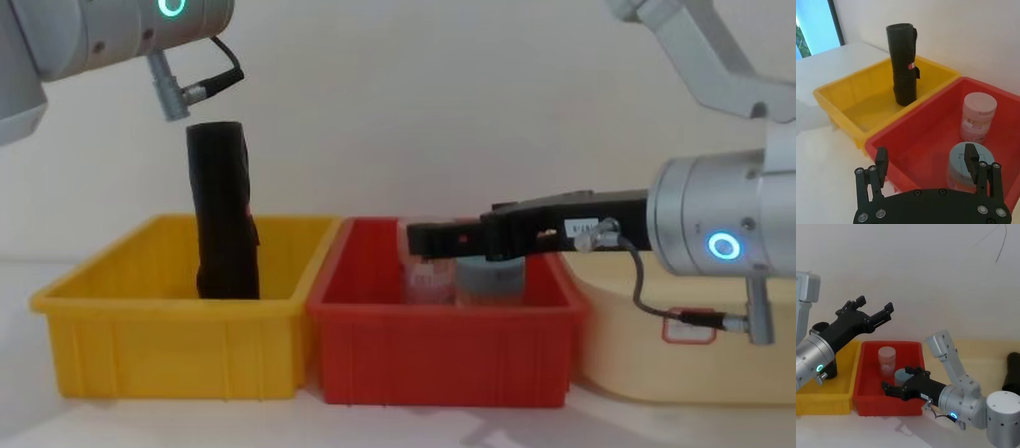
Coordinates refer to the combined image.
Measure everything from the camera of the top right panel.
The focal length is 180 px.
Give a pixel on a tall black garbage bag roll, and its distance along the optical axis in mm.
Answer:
[903,65], 337 mm

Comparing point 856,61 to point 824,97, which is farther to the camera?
point 856,61

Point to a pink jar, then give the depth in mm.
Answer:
[978,117], 261 mm

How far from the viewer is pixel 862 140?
0.25 metres

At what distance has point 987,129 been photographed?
283 mm

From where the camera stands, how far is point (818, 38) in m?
1.11

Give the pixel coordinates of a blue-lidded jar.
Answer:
(957, 161)

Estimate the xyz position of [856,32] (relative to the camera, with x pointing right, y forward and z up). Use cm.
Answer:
(-20.0, 72.5, 30.8)

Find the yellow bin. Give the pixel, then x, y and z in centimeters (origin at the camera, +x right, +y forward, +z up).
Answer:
(859, 105), at (-10.6, 40.9, 1.5)

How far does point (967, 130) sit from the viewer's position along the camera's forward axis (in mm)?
288

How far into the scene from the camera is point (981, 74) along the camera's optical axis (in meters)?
0.40

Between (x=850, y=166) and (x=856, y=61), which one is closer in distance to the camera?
(x=850, y=166)

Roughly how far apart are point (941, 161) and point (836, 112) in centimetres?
18.4

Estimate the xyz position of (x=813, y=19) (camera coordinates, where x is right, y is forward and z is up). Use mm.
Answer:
(-511, 1018, 498)

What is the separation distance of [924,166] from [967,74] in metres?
0.26

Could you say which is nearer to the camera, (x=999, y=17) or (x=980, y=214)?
(x=980, y=214)

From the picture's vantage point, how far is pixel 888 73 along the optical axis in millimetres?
434

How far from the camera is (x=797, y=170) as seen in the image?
305 millimetres

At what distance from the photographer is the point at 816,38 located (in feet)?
3.71

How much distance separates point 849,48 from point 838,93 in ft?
1.15

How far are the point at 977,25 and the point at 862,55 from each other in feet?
1.27
